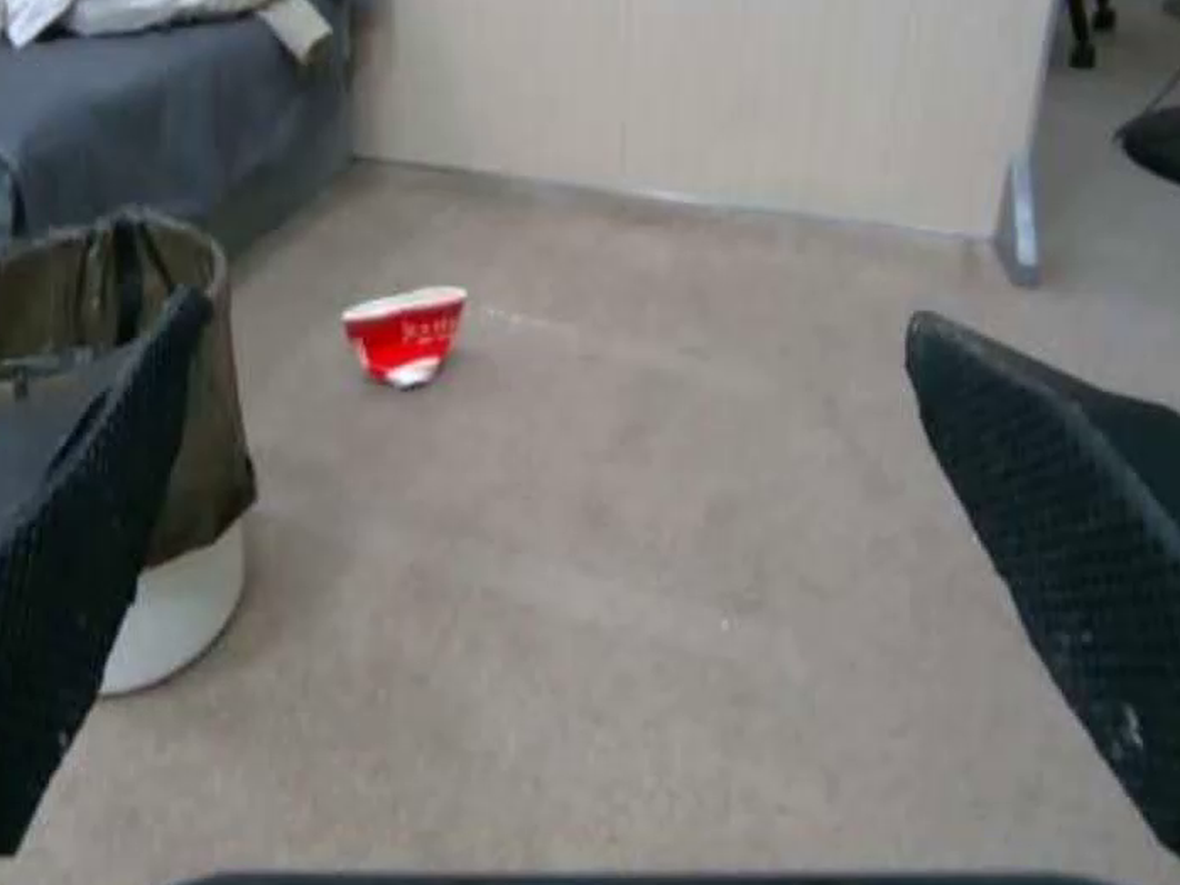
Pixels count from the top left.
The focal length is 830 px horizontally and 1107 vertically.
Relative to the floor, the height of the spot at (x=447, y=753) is 0.000 m.
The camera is 0.514 m above the floor.
